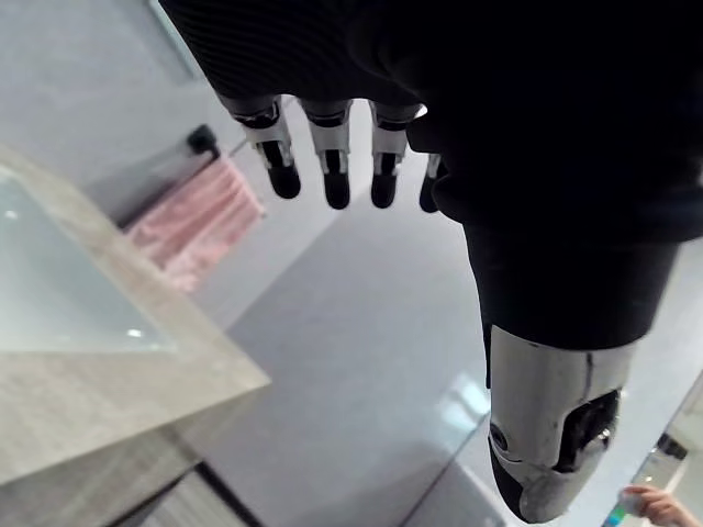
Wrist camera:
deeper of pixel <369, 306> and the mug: No mug in this image.
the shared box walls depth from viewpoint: Not in view.
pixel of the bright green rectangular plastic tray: Not visible.
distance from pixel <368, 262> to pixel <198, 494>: 95.6 centimetres.
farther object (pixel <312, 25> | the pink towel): The pink towel.
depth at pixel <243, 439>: 117.3 centimetres.
